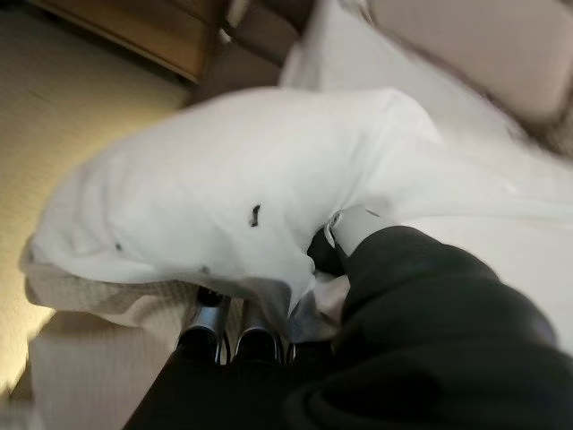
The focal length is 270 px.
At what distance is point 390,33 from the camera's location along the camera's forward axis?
0.54 meters

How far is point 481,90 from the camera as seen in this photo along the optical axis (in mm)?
589

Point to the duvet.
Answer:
(205, 188)

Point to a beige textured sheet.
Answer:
(89, 359)

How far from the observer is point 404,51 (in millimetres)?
531
